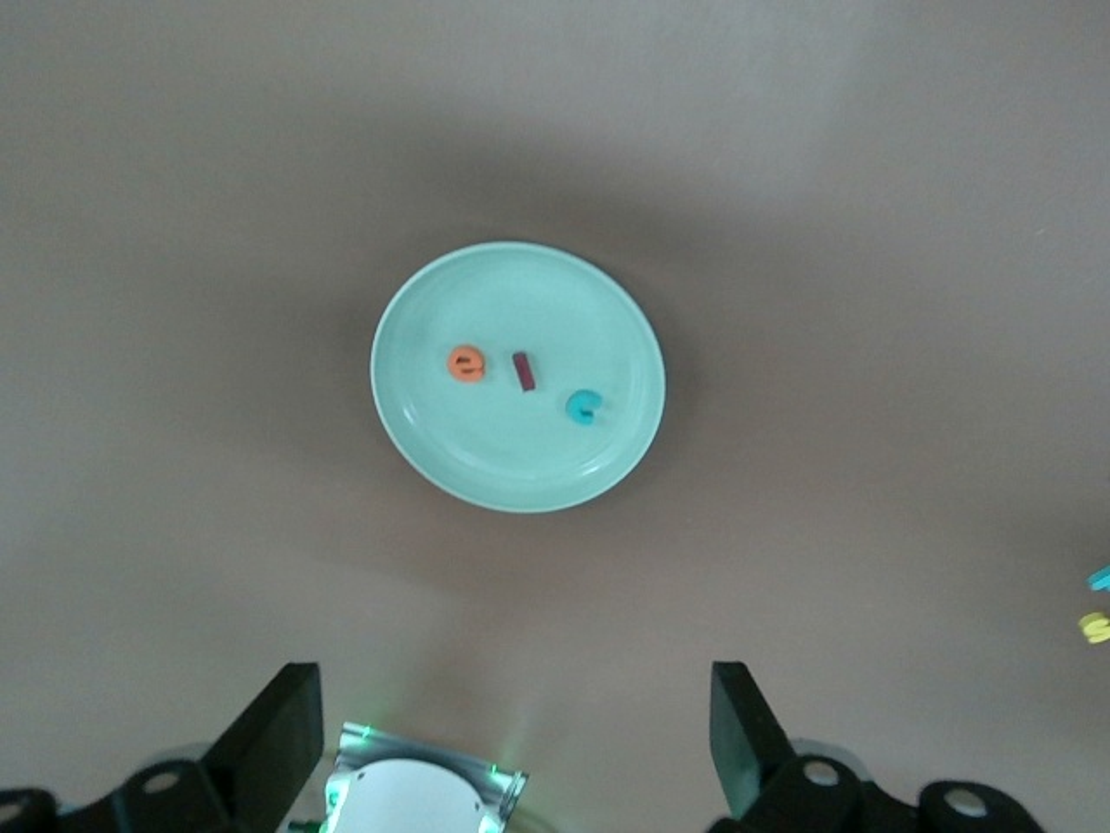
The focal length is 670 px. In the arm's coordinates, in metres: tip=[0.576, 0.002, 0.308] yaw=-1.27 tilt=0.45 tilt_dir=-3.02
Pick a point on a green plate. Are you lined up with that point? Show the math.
Green plate: pixel (503, 446)
Spot straight below the gripper: (582, 281)
Offset right in the image ≈ -0.058 m
Offset up in the image ≈ -0.126 m
Image right, in the arm's axes = (cos(yaw), sin(yaw)) = (cos(-1.27), sin(-1.27)) = (0.296, -0.955)
Image up, in the arm's axes = (-sin(yaw), cos(yaw)) = (0.955, 0.296)
Move = offset right * image right + offset up * image up = -0.058 * (0.296, -0.955) + (-0.126) * (0.955, 0.296) = (-0.137, 0.018) m
Goal = tip + move = (0.576, 0.002) + (-0.137, 0.018) = (0.439, 0.020) m
Length of the move = sqrt((-0.137)^2 + 0.018^2) = 0.138 m
Lined up (within 0.02 m)? 0.138 >= 0.02, so no
